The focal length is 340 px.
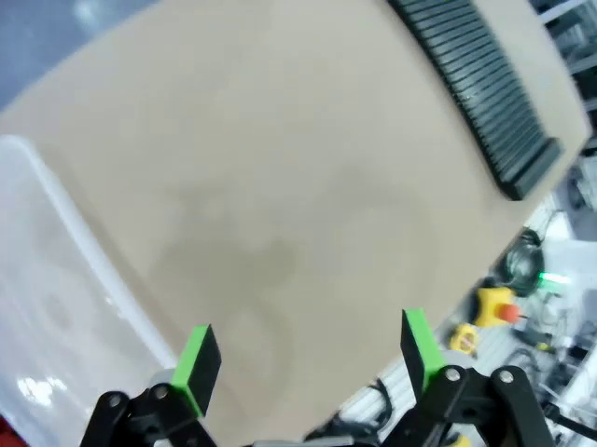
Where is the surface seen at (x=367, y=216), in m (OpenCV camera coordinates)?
(0.088, -0.015, 0.427)

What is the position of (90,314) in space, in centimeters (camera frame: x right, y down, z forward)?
(-24.5, 10.1, 33.7)

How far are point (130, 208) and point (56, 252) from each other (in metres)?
0.109

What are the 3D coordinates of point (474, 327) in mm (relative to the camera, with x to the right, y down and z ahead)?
(383, 216, 648)

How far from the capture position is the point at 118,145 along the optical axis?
348mm

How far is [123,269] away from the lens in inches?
13.81

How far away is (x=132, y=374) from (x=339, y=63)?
1.564ft

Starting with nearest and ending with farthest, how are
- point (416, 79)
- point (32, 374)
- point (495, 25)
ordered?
point (32, 374) → point (416, 79) → point (495, 25)

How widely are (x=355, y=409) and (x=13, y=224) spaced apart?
0.649 m

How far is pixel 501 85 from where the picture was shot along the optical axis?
466 millimetres

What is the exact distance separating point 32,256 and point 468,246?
60.1 centimetres

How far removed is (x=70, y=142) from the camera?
331 mm

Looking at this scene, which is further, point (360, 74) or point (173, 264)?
point (360, 74)

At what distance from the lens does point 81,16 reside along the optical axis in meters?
1.060

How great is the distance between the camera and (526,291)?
2.124ft

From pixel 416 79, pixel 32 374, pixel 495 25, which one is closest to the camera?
pixel 32 374

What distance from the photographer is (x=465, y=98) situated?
44.4 cm

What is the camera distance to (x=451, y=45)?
43.8 centimetres

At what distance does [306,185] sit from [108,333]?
299 mm

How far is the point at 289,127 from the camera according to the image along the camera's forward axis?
0.399m

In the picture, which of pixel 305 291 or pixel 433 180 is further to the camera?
pixel 433 180

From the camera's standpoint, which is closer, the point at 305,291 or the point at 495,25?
the point at 305,291

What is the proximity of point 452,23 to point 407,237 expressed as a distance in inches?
14.22
